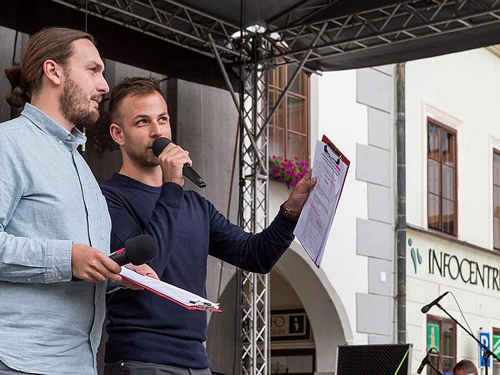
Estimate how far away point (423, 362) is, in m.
7.68
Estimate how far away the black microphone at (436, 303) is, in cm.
746.5
